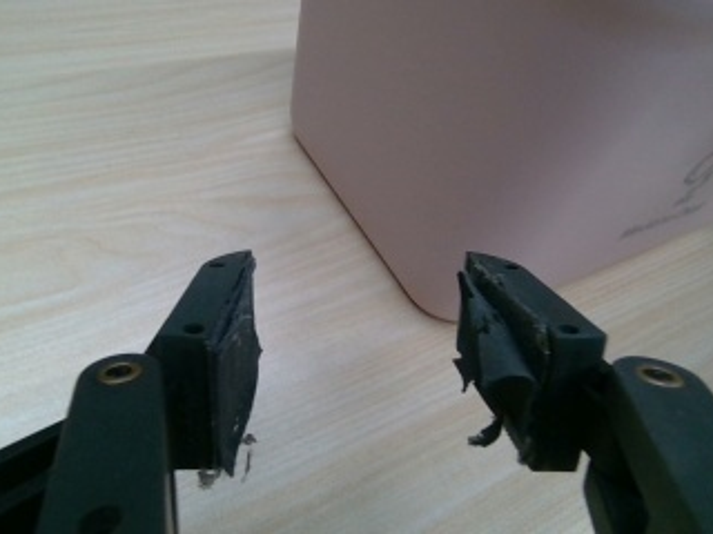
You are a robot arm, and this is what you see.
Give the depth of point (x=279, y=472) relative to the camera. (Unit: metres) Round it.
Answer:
0.15
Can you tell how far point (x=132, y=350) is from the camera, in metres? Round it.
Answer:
0.16
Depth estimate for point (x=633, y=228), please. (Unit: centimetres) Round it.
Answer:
20
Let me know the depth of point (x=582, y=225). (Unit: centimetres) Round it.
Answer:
17
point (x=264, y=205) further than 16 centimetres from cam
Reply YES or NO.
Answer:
YES
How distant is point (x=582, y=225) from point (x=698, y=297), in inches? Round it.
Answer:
4
